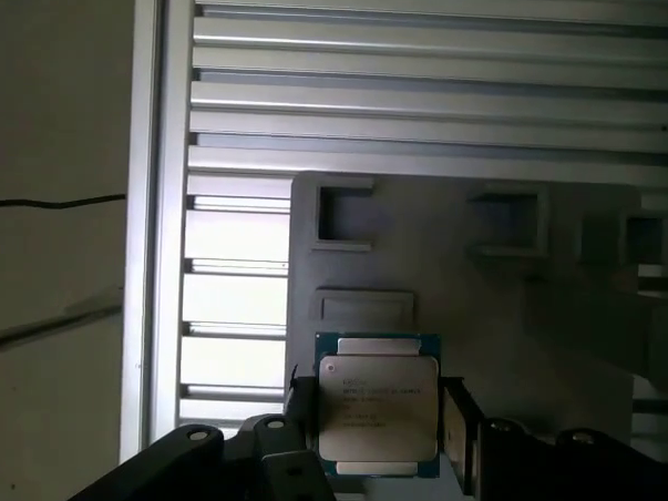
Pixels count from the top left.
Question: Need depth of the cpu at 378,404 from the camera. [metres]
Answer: Approximately 0.151 m.

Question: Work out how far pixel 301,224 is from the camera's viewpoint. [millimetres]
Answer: Somewhere near 267 mm.

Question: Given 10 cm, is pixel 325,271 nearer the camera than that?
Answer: No

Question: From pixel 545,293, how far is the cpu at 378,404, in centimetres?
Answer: Best guess: 13.4 cm.

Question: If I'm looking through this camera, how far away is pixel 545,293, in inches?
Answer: 9.3 in.

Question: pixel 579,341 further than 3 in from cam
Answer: Yes

